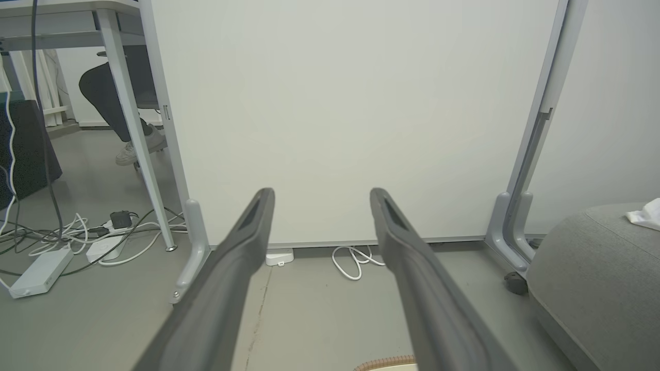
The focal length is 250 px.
- At what distance from the camera does pixel (371,34) appear? Reply in plain English.
- Its depth is about 23.1 in.
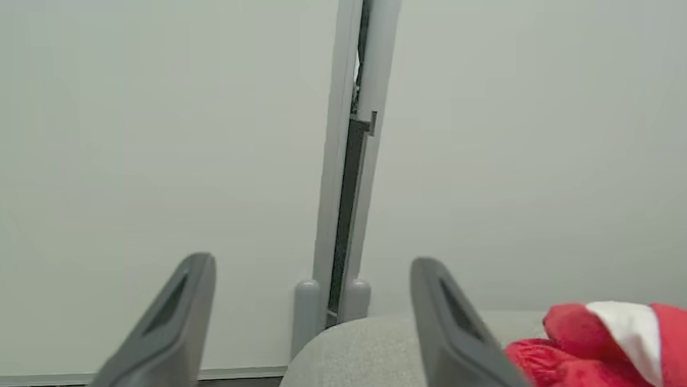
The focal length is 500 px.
- At what distance from the camera does pixel (267,237) appear? Reply in plain English.
- Its depth is about 28.3 in.
